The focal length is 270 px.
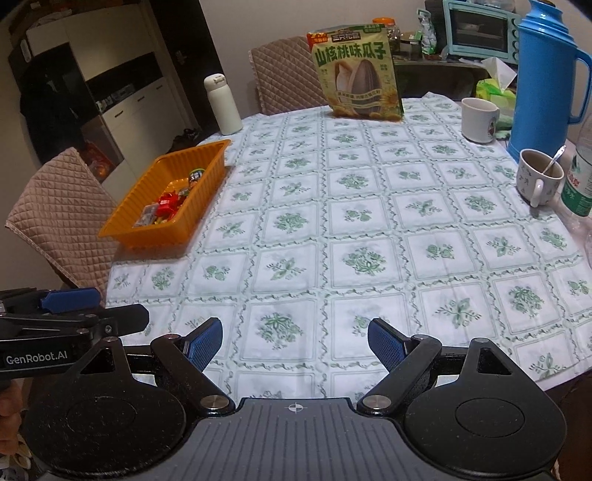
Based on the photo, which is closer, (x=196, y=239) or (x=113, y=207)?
(x=196, y=239)

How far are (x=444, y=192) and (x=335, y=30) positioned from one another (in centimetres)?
42.8

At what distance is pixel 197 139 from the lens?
2869mm

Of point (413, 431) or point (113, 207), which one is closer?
point (413, 431)

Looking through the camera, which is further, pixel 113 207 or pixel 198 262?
pixel 113 207

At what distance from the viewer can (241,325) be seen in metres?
0.316

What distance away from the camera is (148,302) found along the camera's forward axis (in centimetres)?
37.2

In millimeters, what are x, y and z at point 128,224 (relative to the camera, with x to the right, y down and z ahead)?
(-342, -64, 492)

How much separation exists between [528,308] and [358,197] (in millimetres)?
298

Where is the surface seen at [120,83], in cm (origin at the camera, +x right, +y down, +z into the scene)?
(-170.3, -168.2, 189.2)

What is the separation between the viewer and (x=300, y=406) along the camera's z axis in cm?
5.7

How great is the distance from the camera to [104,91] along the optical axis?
5.662 ft

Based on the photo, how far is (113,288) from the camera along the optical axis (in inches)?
16.34

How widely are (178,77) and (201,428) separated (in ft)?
11.878

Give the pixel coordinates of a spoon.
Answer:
(559, 153)

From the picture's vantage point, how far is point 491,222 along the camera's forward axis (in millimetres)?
325

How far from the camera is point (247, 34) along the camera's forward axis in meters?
1.115

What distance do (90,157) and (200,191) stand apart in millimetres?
2169
